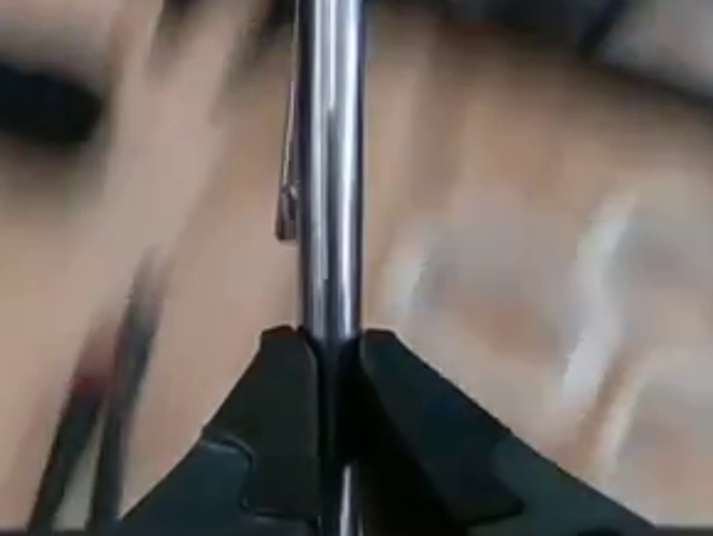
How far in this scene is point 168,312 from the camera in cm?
36.3

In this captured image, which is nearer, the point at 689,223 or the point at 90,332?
the point at 90,332

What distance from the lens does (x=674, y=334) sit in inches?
17.57

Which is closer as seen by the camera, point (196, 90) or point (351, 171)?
point (351, 171)

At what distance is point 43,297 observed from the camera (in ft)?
1.140

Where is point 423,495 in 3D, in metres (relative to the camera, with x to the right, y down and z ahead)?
(0.005, 0.019, 0.070)

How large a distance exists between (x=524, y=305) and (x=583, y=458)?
8.5 cm

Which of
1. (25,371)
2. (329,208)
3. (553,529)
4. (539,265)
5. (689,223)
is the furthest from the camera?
(689,223)

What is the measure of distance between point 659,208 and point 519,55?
0.148 meters

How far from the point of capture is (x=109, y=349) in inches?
13.45

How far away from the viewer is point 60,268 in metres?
0.360

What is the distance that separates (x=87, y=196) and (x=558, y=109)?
32.2cm

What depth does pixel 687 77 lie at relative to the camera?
1.954 ft

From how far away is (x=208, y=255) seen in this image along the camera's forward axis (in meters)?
0.389

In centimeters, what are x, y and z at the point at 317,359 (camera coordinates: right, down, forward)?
(-0.5, 1.1, 9.7)

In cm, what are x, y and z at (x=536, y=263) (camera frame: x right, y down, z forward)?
(9.7, -0.3, 45.1)

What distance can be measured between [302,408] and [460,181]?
0.407 metres

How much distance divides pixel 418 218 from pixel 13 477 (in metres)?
0.248

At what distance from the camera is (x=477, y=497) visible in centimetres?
6.6

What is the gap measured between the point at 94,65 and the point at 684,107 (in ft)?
1.329

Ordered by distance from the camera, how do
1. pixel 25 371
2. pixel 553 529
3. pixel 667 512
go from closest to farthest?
1. pixel 553 529
2. pixel 25 371
3. pixel 667 512

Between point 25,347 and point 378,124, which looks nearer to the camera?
point 25,347

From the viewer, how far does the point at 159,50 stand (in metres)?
0.478
